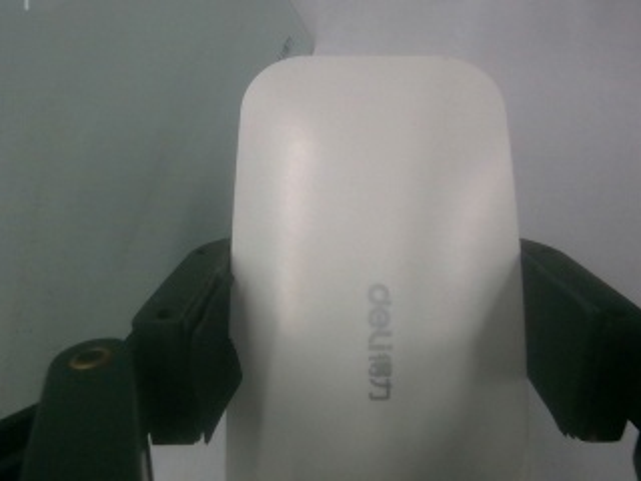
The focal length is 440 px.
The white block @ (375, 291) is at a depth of 8 cm.
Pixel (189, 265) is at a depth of 9 cm.
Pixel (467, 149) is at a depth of 9 cm.
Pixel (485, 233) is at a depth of 9 cm.
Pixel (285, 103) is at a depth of 9 cm.
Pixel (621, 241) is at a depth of 15 cm.
